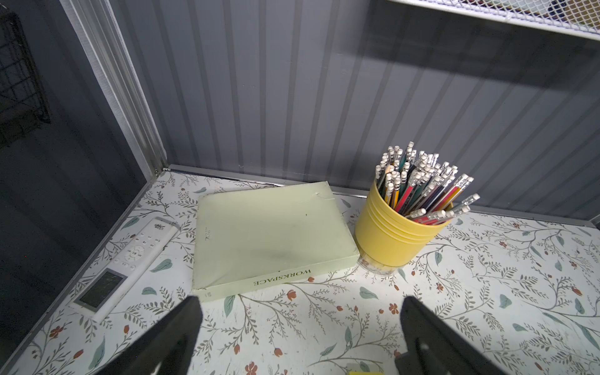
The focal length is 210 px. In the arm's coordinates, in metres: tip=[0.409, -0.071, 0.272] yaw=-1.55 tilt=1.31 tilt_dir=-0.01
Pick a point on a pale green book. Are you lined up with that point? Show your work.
Pale green book: pixel (273, 236)
Where the gripper would land if lowered vertically: below the picture
Error right in the picture ≈ -0.016 m
Error up in the picture ≈ 0.182 m
Picture right, in the arm's axes = (cos(yaw), sin(yaw)) = (cos(-1.55), sin(-1.55)) = (0.021, -1.000)
Picture up, in the arm's axes = (-sin(yaw), cos(yaw)) = (1.000, 0.021)
Move = error right · picture right + error up · picture up = -0.016 · (0.021, -1.000) + 0.182 · (1.000, 0.021) = (0.182, 0.020) m
Target = tip + move = (0.409, -0.071) + (0.182, 0.020) = (0.591, -0.051) m
Length of the move = √(0.182² + 0.020²) = 0.183 m
Lined up (within 0.02 m)? 0.183 ≥ 0.02, so no
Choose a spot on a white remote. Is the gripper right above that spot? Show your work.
White remote: pixel (97, 300)
Where the gripper would land if lowered vertically: below the picture
Error right in the picture ≈ -0.254 m
Error up in the picture ≈ 0.080 m
Picture right, in the arm's axes = (cos(yaw), sin(yaw)) = (cos(-1.55), sin(-1.55)) = (0.021, -1.000)
Picture up, in the arm's axes = (-sin(yaw), cos(yaw)) = (1.000, 0.021)
Move = error right · picture right + error up · picture up = -0.254 · (0.021, -1.000) + 0.080 · (1.000, 0.021) = (0.075, 0.256) m
Target = tip + move = (0.409, -0.071) + (0.075, 0.256) = (0.484, 0.185) m
Length of the move = √(0.075² + 0.256²) = 0.267 m
Lined up (within 0.02 m)? 0.267 ≥ 0.02, so no
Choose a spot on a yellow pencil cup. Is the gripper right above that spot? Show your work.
Yellow pencil cup: pixel (390, 237)
Where the gripper would land if lowered vertically: below the picture
Error right in the picture ≈ 0.156 m
Error up in the picture ≈ 0.146 m
Picture right, in the arm's axes = (cos(yaw), sin(yaw)) = (cos(-1.55), sin(-1.55)) = (0.021, -1.000)
Picture up, in the arm's axes = (-sin(yaw), cos(yaw)) = (1.000, 0.021)
Move = error right · picture right + error up · picture up = 0.156 · (0.021, -1.000) + 0.146 · (1.000, 0.021) = (0.149, -0.153) m
Target = tip + move = (0.409, -0.071) + (0.149, -0.153) = (0.558, -0.224) m
Length of the move = √(0.149² + (-0.153)²) = 0.214 m
Lined up (within 0.02 m)? 0.214 ≥ 0.02, so no
